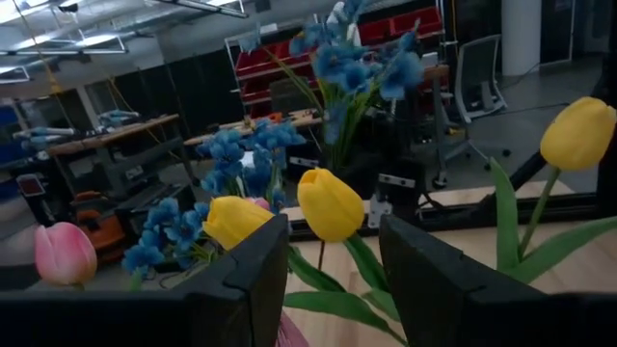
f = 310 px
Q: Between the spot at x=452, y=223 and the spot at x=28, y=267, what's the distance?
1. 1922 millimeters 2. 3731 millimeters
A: 2
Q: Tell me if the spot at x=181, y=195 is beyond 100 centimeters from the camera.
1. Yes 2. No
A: 1
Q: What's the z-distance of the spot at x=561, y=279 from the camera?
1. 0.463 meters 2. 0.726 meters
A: 1
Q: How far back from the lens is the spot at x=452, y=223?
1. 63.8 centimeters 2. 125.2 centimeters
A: 1
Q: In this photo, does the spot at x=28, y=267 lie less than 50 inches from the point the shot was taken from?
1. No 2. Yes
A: 1
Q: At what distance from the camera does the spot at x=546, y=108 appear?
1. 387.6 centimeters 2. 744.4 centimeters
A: 1
